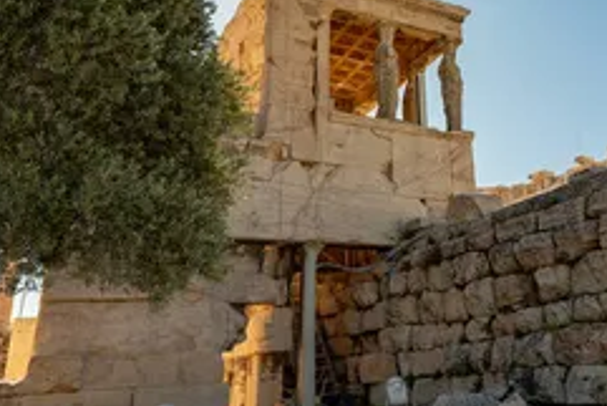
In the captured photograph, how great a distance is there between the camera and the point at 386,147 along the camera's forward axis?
1359cm

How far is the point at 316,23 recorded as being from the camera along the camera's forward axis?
45.7 feet

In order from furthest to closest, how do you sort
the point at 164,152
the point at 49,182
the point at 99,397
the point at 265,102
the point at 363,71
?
the point at 363,71 → the point at 265,102 → the point at 99,397 → the point at 164,152 → the point at 49,182

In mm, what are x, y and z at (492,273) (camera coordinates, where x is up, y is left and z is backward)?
(-941, -2570, -9625)

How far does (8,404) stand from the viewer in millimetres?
10655

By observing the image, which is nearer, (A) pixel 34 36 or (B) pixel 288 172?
(A) pixel 34 36

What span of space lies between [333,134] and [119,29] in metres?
6.29

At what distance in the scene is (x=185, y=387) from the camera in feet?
37.3

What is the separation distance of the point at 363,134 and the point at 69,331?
5.71 meters

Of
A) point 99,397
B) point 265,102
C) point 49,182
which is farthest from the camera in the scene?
point 265,102

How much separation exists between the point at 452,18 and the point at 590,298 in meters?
9.28

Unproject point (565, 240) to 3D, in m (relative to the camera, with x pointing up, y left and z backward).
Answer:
(-0.45, -3.06, -8.12)

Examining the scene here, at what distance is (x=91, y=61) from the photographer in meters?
7.34

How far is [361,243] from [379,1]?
531 cm

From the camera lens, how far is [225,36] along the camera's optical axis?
17.7 m

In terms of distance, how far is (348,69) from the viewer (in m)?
19.0

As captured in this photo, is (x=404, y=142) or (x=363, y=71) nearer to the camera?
(x=404, y=142)

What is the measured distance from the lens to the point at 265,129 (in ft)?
42.3

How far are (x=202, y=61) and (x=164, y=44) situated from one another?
0.53m

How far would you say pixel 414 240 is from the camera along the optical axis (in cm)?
1233

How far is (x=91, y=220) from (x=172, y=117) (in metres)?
1.70

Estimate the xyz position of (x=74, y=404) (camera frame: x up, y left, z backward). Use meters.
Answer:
(-2.59, 2.91, -10.90)

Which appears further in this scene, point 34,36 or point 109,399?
point 109,399
